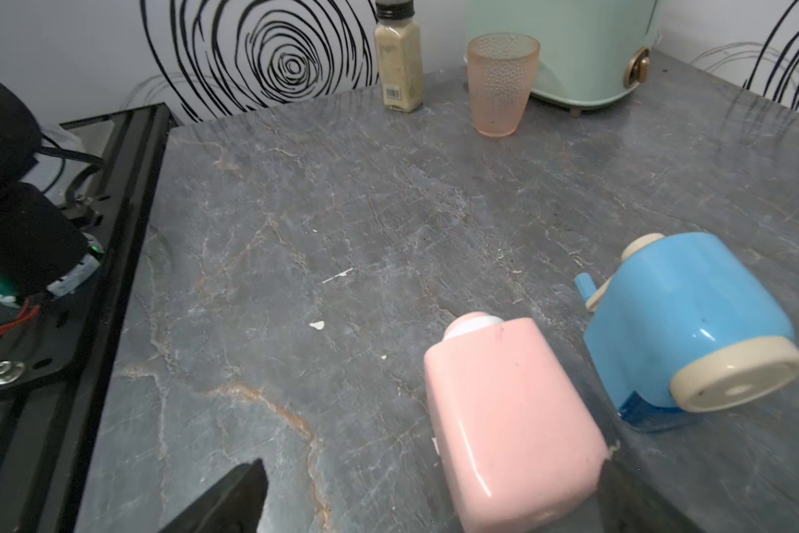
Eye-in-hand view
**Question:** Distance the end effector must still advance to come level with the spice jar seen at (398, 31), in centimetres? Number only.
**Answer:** 39.4

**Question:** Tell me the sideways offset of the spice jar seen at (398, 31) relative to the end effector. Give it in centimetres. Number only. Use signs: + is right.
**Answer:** -4.1

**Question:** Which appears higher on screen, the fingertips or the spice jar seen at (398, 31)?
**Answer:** the spice jar seen at (398, 31)

